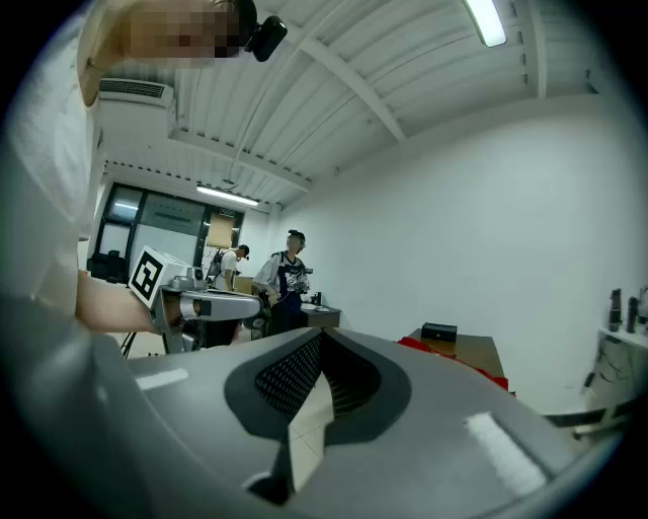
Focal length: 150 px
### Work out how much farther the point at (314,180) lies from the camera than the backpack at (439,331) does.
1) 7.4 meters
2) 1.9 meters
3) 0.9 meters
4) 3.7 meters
2

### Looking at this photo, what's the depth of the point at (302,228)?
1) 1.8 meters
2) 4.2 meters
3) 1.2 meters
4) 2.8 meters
4

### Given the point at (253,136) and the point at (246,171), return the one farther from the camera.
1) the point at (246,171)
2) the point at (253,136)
1

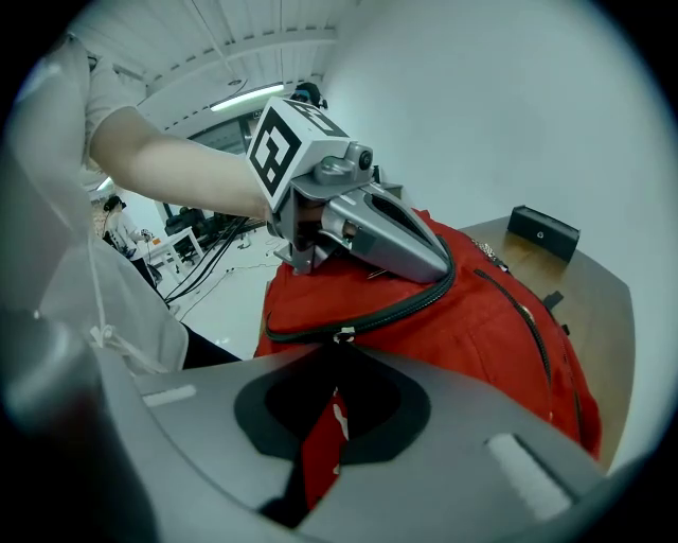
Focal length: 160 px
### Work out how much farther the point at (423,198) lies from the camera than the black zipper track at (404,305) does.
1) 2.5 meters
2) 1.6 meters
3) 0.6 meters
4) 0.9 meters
4

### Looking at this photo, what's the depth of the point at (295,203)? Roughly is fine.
0.1 meters

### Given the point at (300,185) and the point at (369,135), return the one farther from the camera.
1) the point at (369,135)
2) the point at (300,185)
1

